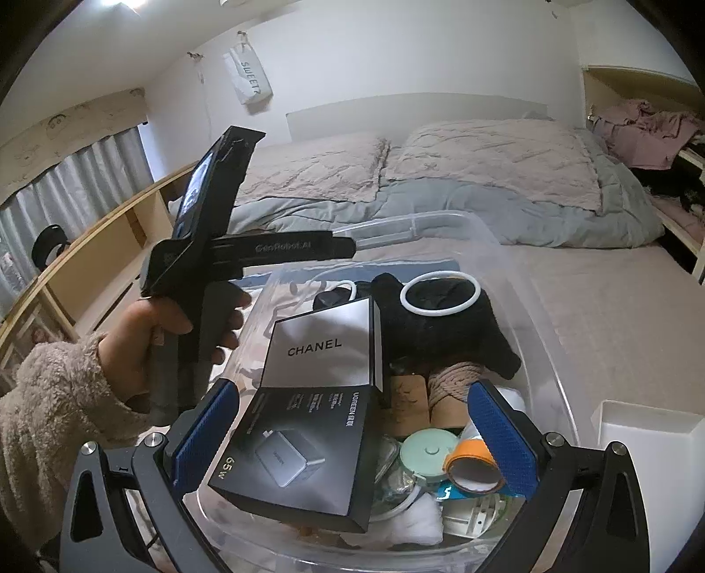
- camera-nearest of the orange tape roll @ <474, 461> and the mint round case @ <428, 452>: The orange tape roll
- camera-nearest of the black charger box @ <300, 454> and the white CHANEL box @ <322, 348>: The black charger box
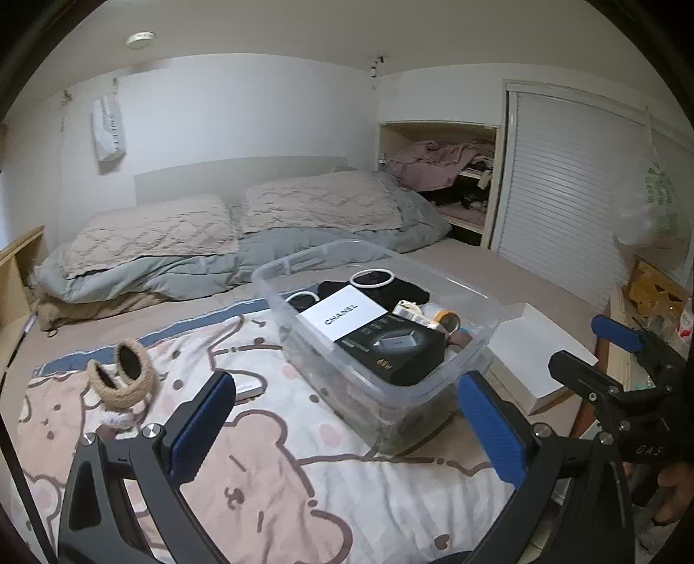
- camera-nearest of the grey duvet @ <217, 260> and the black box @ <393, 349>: The black box
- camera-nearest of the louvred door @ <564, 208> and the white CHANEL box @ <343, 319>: The white CHANEL box
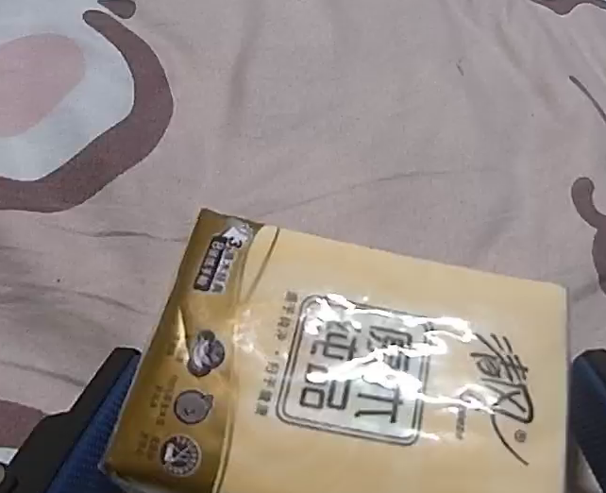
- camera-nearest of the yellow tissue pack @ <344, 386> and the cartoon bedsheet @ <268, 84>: The yellow tissue pack
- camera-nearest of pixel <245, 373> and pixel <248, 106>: Pixel <245, 373>
